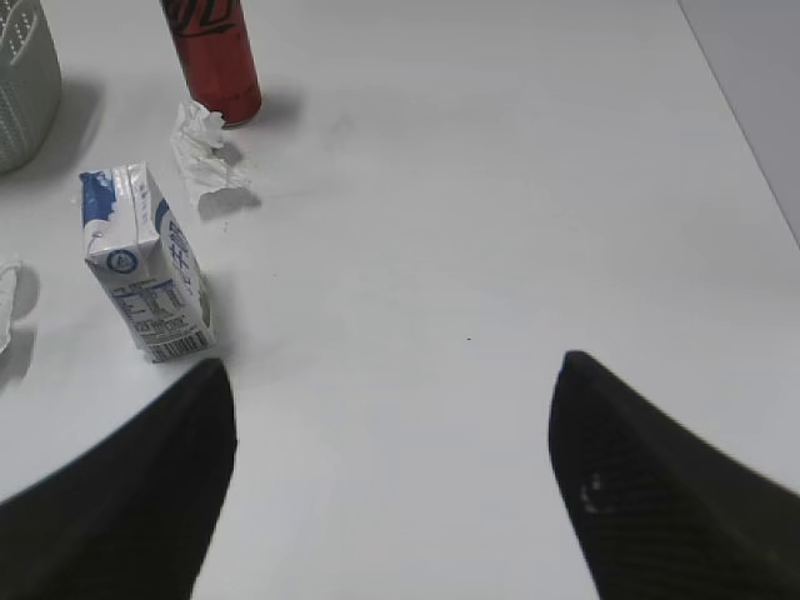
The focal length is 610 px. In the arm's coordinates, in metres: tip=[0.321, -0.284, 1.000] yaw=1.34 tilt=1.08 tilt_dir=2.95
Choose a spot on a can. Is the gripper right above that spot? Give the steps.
Can: pixel (214, 56)
Where the gripper would land: below the image
Offset right in the image ≈ -0.139 m
Offset up in the image ≈ 0.359 m
Image right, in the arm's axes = (cos(yaw), sin(yaw)) = (cos(1.34), sin(1.34)) = (0.229, 0.973)
Image up, in the arm's axes = (-sin(yaw), cos(yaw)) = (-0.973, 0.229)
Move = offset right × image right + offset up × image up = -0.139 × (0.229, 0.973) + 0.359 × (-0.973, 0.229) = (-0.381, -0.053) m
New position = tip + move = (0.321, -0.284) + (-0.381, -0.053) = (-0.060, -0.337) m
Length of the move = √((-0.381)² + (-0.053)²) = 0.385 m
Lined up (within 0.02 m)? 0.385 ≥ 0.02, so no
